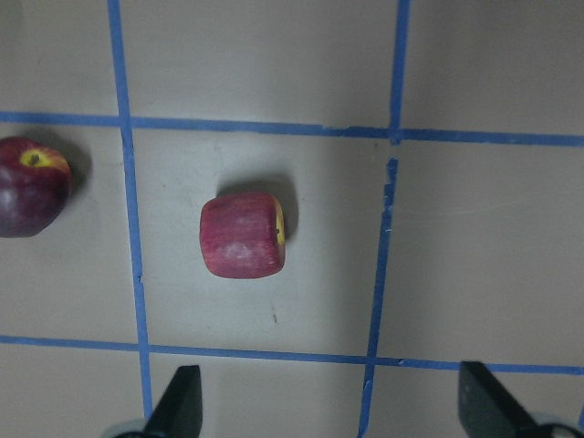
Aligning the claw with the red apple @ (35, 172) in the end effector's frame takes 23 cm to the left and 8 cm up.
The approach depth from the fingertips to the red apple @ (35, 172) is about 19 cm.
